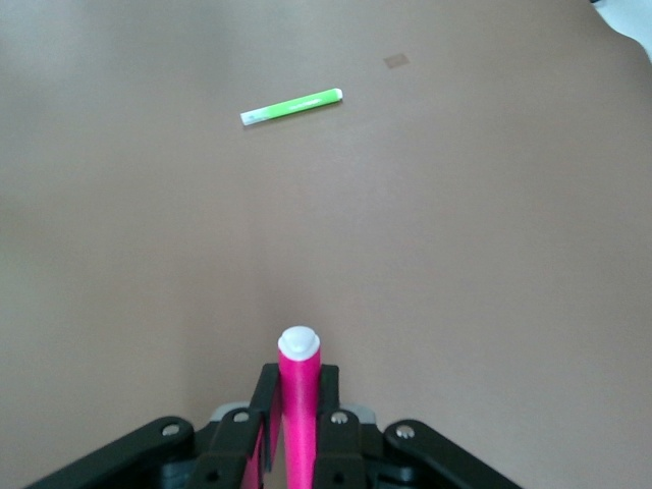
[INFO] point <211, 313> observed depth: 38.6 cm
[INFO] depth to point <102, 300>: 40.7 cm
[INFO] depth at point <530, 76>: 49.2 cm
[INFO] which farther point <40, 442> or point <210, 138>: point <210, 138>
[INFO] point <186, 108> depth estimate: 53.4 cm
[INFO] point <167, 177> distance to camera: 47.7 cm
